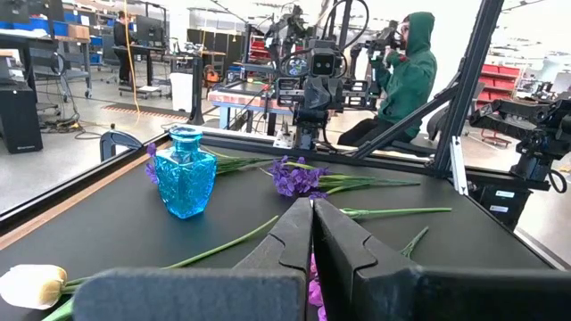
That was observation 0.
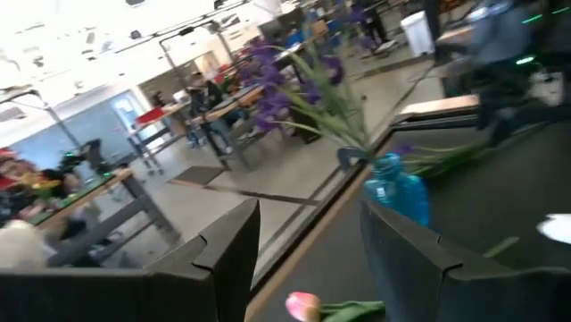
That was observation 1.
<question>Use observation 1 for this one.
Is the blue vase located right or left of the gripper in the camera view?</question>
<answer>right</answer>
